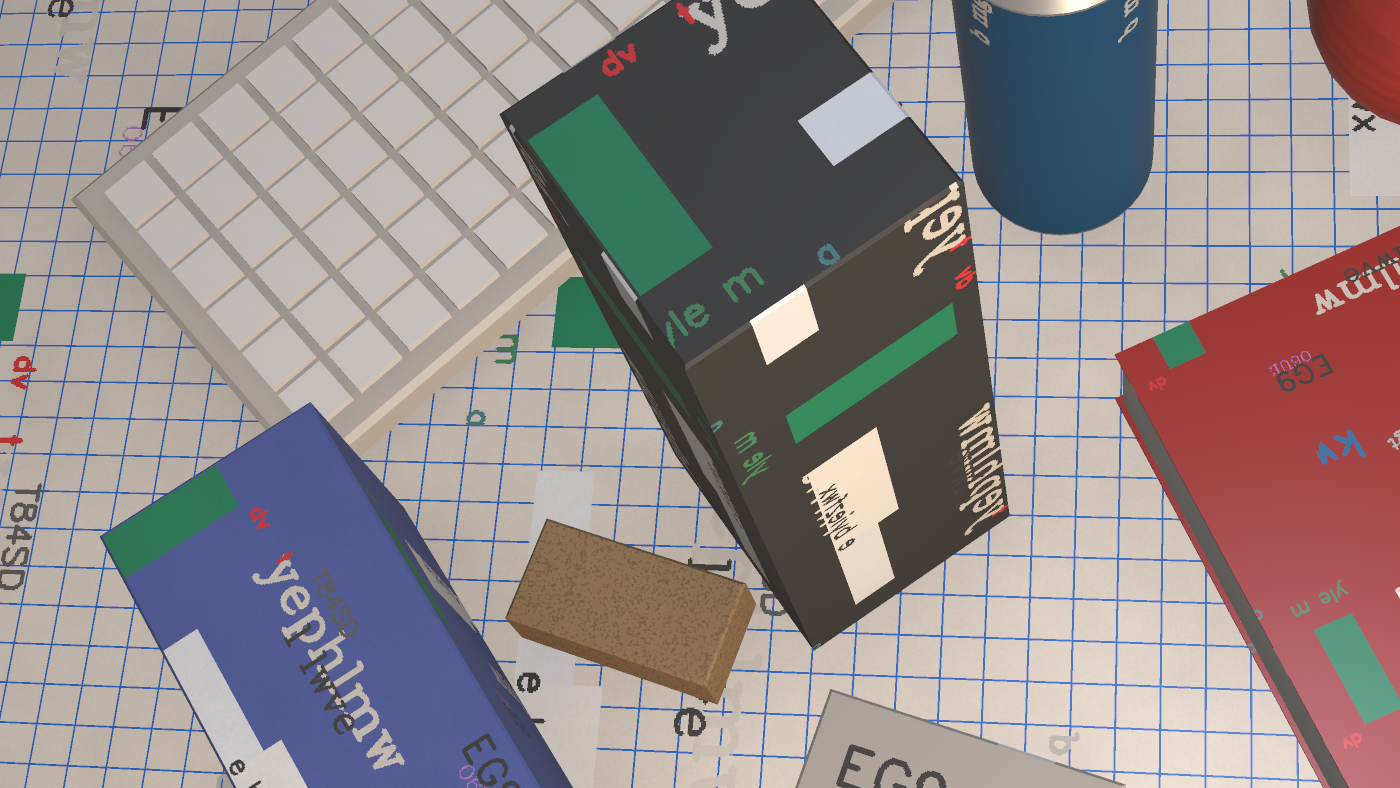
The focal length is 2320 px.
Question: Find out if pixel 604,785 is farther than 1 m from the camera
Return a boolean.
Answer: false

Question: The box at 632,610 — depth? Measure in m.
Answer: 0.641

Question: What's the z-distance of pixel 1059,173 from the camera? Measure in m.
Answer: 0.643

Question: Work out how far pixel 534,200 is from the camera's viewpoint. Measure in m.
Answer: 0.699

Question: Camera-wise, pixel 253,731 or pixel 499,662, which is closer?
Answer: pixel 253,731

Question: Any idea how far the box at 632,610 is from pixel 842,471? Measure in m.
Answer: 0.112

